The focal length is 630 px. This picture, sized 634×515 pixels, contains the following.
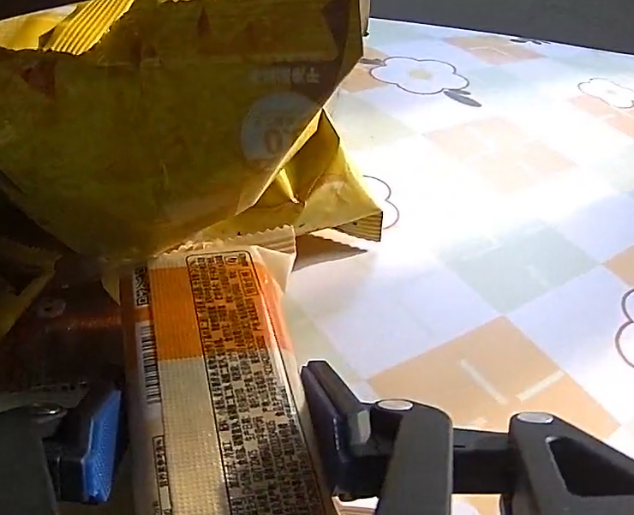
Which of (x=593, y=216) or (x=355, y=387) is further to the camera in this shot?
(x=593, y=216)

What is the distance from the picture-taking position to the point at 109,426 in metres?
0.100

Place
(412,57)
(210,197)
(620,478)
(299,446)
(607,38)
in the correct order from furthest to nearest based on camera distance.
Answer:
1. (607,38)
2. (412,57)
3. (210,197)
4. (299,446)
5. (620,478)

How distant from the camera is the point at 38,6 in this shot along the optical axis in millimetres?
198

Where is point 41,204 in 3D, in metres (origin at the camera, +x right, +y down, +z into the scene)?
(-0.068, -0.013, 0.149)

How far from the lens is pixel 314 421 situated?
0.111m

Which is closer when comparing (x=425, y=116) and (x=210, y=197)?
(x=210, y=197)

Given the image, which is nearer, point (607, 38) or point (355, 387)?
point (355, 387)

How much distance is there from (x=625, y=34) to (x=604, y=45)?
0.067 meters

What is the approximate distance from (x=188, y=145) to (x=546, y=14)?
1.528 metres

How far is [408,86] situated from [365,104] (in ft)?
0.124

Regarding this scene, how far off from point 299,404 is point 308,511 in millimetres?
21

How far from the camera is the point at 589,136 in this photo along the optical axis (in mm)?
308

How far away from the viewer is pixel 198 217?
0.138 meters

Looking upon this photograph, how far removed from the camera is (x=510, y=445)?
0.296 ft

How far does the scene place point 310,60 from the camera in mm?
115

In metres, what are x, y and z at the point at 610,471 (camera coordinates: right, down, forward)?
(0.041, 0.029, 0.078)

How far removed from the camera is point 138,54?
4.58 inches

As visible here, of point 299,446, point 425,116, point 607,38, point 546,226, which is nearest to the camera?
point 299,446

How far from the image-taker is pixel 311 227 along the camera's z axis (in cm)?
20.2

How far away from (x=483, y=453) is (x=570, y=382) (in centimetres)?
10.3

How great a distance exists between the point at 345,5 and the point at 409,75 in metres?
0.256

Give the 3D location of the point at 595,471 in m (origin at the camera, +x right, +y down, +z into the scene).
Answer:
(0.039, 0.030, 0.080)
